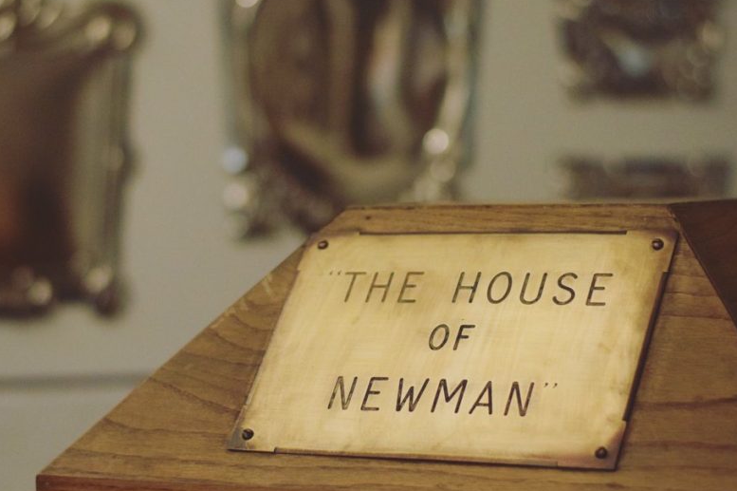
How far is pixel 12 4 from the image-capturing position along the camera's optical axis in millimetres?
4010

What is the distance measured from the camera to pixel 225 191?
4.12m

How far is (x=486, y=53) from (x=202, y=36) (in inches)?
35.3

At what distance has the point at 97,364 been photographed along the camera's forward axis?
4100 millimetres

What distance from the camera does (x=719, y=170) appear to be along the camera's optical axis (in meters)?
4.25

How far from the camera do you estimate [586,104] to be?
4.23m

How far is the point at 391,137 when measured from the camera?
4208 mm

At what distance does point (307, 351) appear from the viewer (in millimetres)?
1425

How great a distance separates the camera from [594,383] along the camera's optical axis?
1.27 m

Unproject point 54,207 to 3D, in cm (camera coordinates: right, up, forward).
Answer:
(-98, 12, 410)

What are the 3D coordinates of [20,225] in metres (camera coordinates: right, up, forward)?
(-1.08, 0.06, 4.09)

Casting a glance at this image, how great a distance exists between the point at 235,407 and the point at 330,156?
2.81m

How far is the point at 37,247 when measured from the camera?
412 cm

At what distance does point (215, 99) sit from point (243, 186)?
286 mm

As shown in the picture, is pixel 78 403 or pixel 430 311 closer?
pixel 430 311

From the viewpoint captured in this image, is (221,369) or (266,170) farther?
(266,170)

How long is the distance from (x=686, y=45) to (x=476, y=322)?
10.3ft

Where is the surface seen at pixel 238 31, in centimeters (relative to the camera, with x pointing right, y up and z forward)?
(-40, 66, 410)

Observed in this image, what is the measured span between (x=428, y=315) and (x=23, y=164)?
9.51 ft

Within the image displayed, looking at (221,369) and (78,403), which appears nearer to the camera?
(221,369)

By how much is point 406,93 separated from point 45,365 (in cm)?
142
